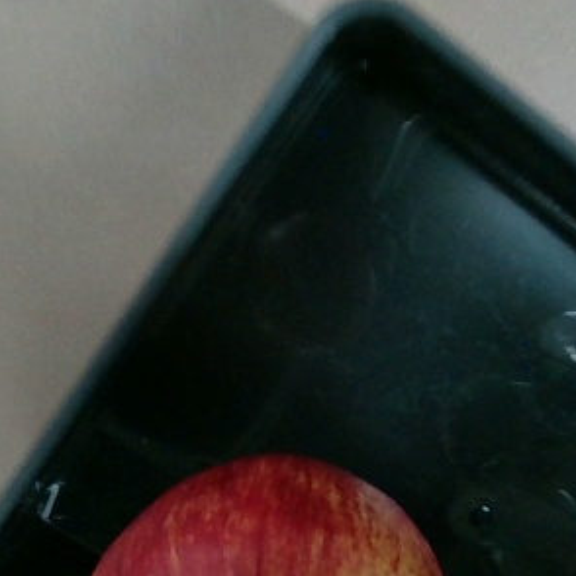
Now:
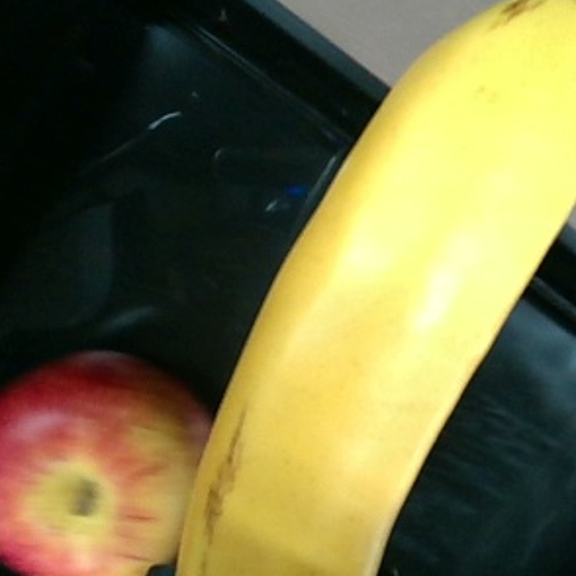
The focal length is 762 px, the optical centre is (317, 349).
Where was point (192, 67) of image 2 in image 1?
[423, 152]
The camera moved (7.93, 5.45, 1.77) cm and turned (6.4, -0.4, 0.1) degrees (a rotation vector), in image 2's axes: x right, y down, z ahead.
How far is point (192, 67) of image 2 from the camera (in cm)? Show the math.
In image 1: (423, 152)
Lens distortion: small
With the camera's turn undone = (423, 152) rotated by (-6.4, 0.4, -0.1) degrees = (426, 240)
Disparity in x = 426 - 192 = 234 px
Pixels from centre = 426 - 317 = 109 px
Depth = (focal length × move right - pixels from centre × move ahead) / disparity = (762 × 7.93 - 109 × 1.77) / 234 = (6042.66 - 192.93) / 234 = 5849.73 / 234 = 25.0 cm
